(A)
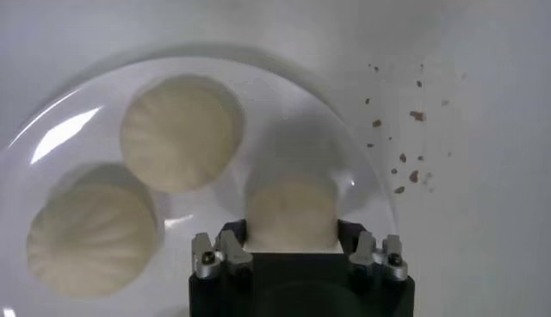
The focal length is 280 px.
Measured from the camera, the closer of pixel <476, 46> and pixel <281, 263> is pixel <281, 263>.
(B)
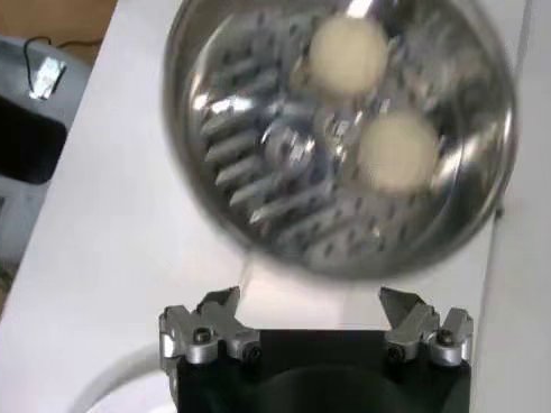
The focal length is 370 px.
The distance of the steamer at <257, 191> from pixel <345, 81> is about 13.1 cm.
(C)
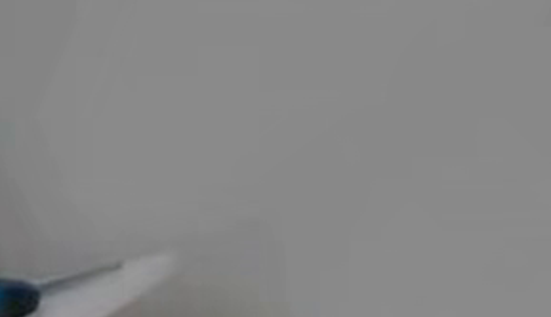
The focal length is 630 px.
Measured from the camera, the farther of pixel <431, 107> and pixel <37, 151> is pixel <37, 151>.
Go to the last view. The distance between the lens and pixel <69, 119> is 72.6 cm.
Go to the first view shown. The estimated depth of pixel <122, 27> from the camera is 22.2 cm.
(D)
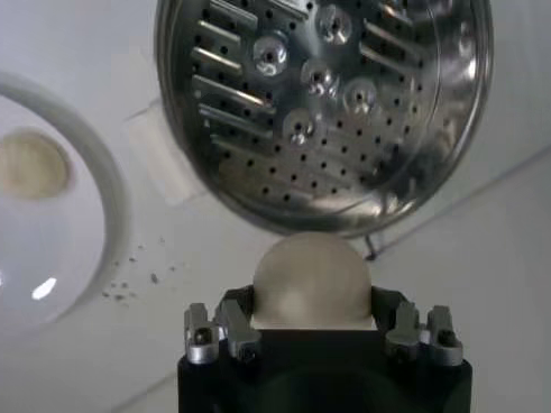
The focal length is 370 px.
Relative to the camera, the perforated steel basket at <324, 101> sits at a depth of 37.4 cm.
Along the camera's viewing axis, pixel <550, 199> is 64.1 cm out.
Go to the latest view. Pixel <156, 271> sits 54.4 cm from the camera.
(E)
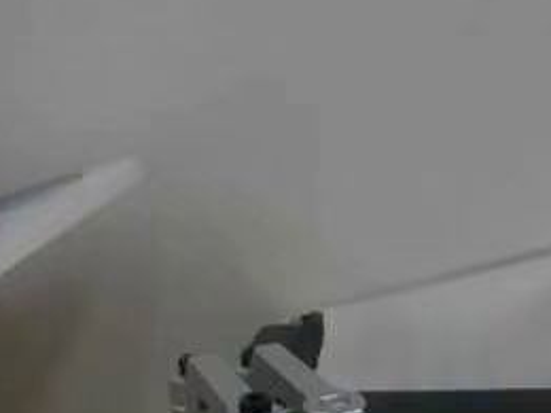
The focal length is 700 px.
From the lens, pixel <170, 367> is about 79.1 cm away.
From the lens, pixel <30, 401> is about 83.8 cm away.
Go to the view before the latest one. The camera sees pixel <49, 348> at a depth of 54.7 cm.
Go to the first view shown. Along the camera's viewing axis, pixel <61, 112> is 19.9 cm out.
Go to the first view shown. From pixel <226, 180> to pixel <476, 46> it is 26.2 cm.
